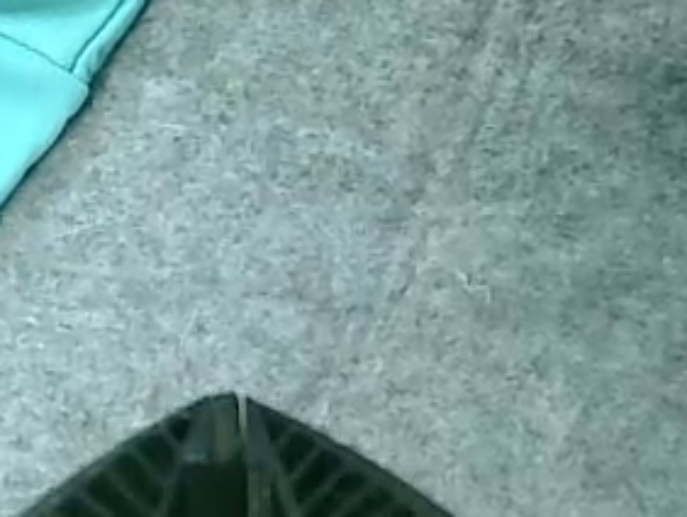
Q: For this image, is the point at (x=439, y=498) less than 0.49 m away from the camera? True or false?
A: true
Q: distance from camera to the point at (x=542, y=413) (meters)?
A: 0.242
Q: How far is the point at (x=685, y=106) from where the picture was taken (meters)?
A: 0.234
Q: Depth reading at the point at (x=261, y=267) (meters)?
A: 0.245
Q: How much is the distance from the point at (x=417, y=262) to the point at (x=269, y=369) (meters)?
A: 0.041
